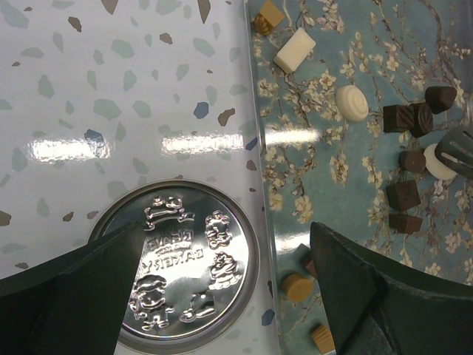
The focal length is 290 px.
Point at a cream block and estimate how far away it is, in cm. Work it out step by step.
Pixel: (299, 46)
Edge pixels: (281, 67), (308, 35)
Span in pixels = sqrt((308 - 281)**2 + (67 - 35)**2) = 42 px
Actual span ~ 3.7 cm
Distance from the camera = focal length * actual span / span in pixels = 290 * 3.7 / 42 = 25.5 cm
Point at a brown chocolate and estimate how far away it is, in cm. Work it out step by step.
Pixel: (403, 194)
Edge pixels: (388, 199), (417, 192)
Span in pixels = sqrt((417 - 388)**2 + (199 - 192)**2) = 30 px
Actual span ~ 2.8 cm
Distance from the camera = focal length * actual span / span in pixels = 290 * 2.8 / 30 = 27.1 cm
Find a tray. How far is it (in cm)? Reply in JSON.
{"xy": [330, 166], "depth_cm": 27.8}
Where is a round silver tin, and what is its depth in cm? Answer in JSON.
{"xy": [196, 279], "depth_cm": 24.2}
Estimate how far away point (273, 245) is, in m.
0.26
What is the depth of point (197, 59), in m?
0.25
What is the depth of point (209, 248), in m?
0.24
